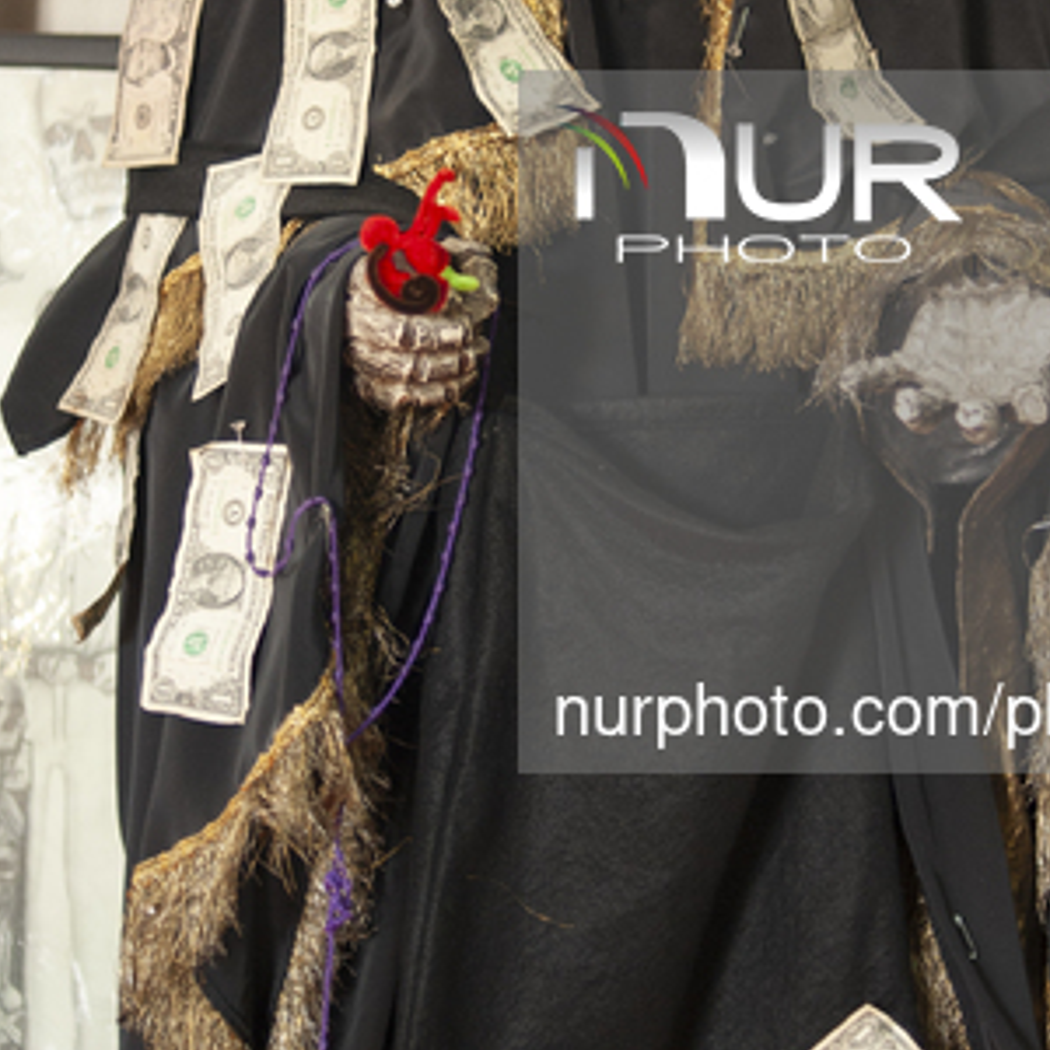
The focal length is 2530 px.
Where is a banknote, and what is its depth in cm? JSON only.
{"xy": [218, 582], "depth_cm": 136.3}
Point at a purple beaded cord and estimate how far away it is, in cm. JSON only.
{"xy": [341, 701], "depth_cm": 132.0}
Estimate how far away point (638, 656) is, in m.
1.340
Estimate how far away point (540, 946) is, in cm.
133.6
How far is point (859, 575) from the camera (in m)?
1.390
